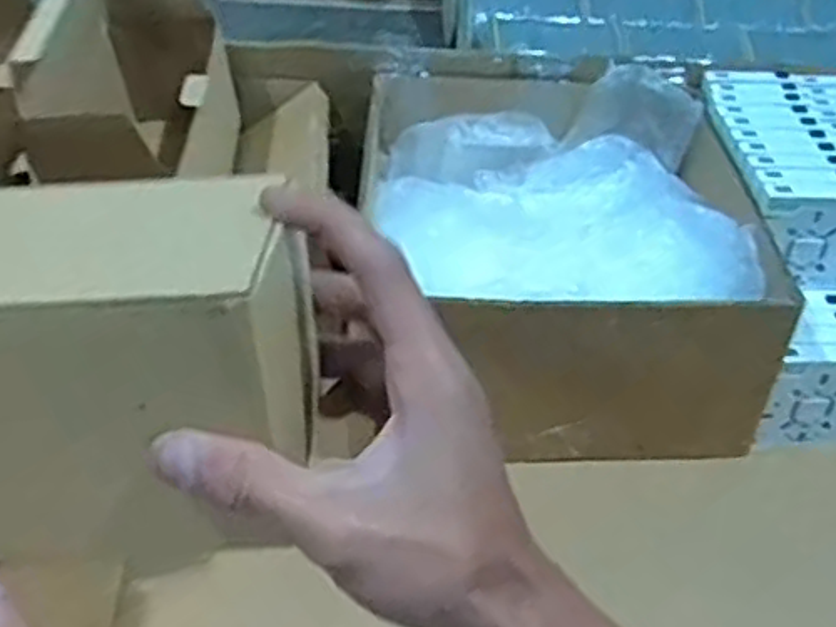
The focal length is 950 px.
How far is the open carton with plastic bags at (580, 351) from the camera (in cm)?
79.1
